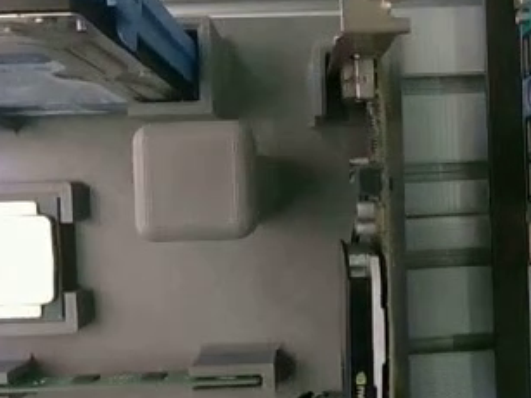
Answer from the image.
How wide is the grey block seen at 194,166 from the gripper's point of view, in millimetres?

It's about 29 mm across.

